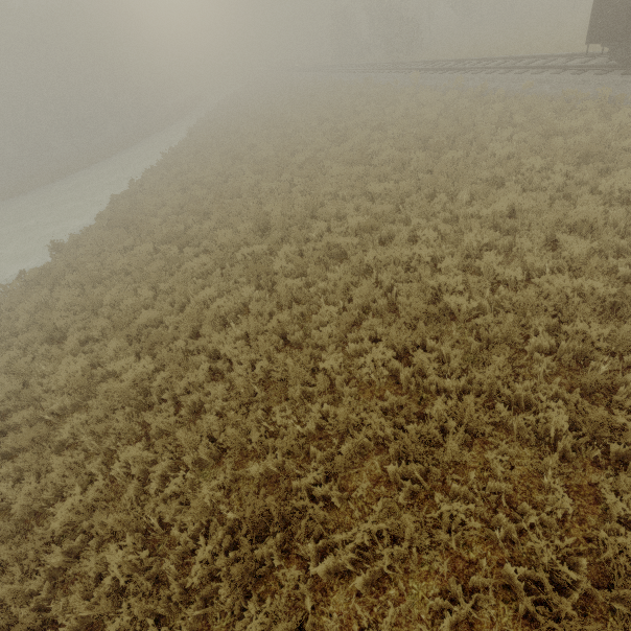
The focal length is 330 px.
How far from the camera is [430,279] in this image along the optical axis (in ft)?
21.6

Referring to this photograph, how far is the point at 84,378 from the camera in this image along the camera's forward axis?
7.63m

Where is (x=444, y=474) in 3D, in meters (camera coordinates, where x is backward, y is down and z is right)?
(-4.63, 2.21, 1.80)

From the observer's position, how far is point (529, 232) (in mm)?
7283

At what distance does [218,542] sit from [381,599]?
2.25m

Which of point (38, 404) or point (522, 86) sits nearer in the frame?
point (38, 404)

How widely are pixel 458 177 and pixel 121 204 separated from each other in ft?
58.9

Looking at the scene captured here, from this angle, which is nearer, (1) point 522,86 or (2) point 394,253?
(2) point 394,253

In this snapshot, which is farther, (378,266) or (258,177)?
(258,177)

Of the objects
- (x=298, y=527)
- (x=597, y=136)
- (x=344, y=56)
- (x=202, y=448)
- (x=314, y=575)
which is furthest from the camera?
(x=344, y=56)

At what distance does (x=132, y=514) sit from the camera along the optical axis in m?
5.01

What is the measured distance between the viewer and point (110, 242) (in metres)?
14.8

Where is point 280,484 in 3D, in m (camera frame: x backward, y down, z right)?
(-5.21, 2.60, -0.53)

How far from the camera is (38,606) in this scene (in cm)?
480

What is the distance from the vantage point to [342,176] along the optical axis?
12783mm

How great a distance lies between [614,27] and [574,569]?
1613 centimetres

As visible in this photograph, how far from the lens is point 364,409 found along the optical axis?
18.8ft

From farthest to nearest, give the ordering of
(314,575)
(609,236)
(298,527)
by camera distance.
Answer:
(609,236), (298,527), (314,575)

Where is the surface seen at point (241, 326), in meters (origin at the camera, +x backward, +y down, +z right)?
(-7.67, 0.24, -1.67)

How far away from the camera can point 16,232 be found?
24.6 metres

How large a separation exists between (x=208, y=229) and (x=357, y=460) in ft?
35.0
